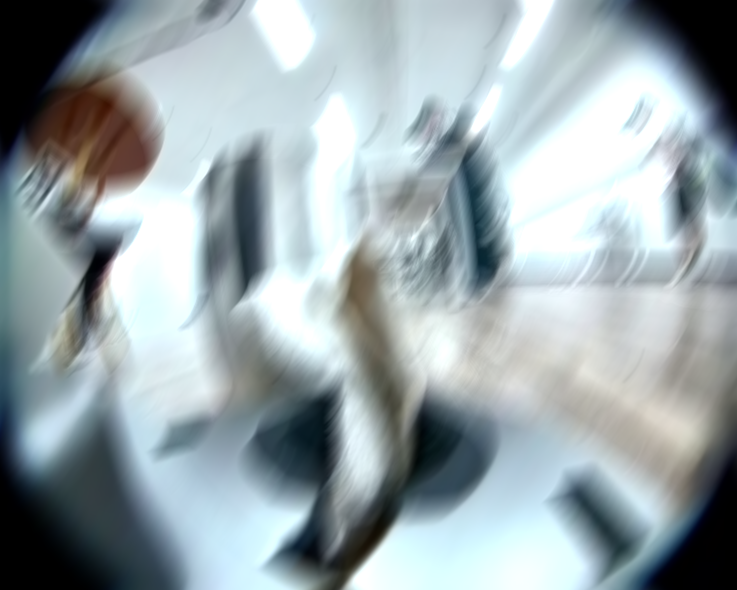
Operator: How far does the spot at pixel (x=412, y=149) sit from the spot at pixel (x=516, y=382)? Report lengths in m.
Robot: Roughly 5.22m in a straight line.
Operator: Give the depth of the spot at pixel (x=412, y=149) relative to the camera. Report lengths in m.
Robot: 3.58m from the camera.
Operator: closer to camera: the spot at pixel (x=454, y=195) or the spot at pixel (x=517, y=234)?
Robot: The closer one is the spot at pixel (x=454, y=195).
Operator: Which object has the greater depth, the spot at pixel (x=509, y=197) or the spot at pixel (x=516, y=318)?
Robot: That would be the spot at pixel (x=509, y=197).
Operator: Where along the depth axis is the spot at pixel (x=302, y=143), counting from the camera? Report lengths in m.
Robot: The depth is 3.14m.
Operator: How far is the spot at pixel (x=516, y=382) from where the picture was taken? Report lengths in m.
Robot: I'd say 0.17m.
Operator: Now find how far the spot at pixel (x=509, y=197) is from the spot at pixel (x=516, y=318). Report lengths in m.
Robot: My estimate is 5.22m.
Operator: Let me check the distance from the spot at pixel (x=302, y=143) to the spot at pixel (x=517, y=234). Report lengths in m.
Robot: My estimate is 5.91m.
